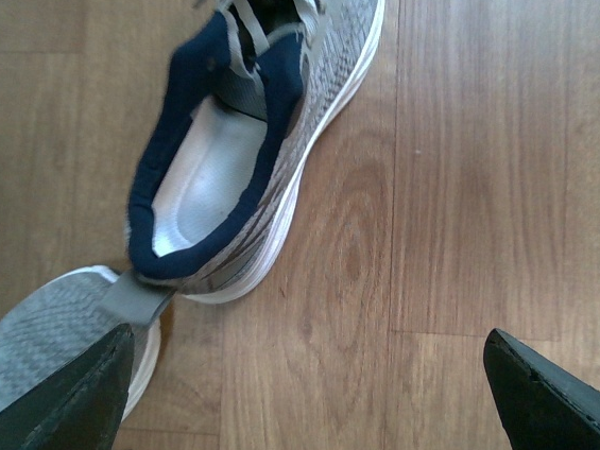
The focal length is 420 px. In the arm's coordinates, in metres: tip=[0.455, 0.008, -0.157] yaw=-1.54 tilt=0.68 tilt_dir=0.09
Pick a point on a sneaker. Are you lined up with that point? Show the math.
Sneaker: pixel (219, 237)
Going straight down, the gripper lands at: (299, 320)
Gap right in the picture: about -0.032 m
Gap up in the picture: about 0.035 m
Picture right, in the arm's axes = (cos(yaw), sin(yaw)) = (cos(-1.54), sin(-1.54)) = (0.031, -1.000)
Picture up, in the arm's axes = (-sin(yaw), cos(yaw)) = (1.000, 0.031)
Move = gap right * picture right + gap up * picture up = -0.032 * (0.031, -1.000) + 0.035 * (1.000, 0.031) = (0.034, 0.033) m
New position = tip + move = (0.455, 0.008) + (0.034, 0.033) = (0.489, 0.041) m
Distance to move = sqrt(0.034^2 + 0.033^2) = 0.047 m
Lined up (within 0.02 m)? 0.047 >= 0.02, so no
